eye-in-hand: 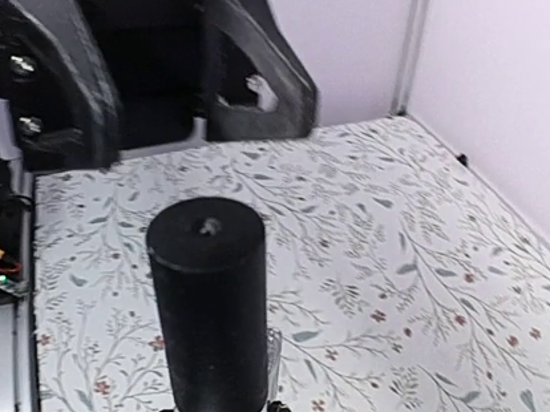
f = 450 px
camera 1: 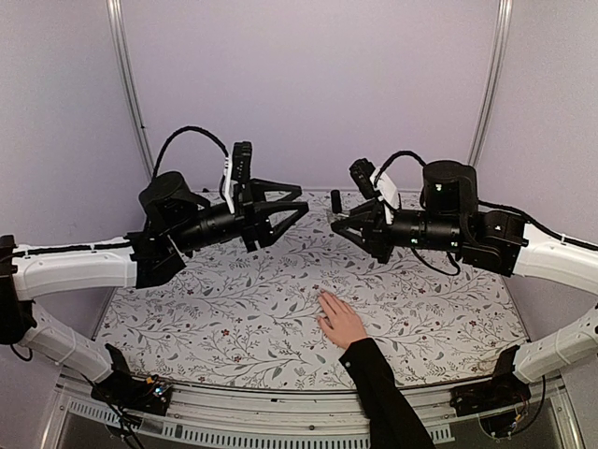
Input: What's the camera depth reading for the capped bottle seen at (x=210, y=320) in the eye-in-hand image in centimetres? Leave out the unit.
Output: 5.0
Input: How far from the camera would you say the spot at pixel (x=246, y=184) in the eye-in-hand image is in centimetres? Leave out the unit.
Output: 67.2
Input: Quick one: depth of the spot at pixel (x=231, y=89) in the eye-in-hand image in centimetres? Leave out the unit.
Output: 16.4
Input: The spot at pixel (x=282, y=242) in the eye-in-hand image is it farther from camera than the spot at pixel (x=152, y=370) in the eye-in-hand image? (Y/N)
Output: Y.
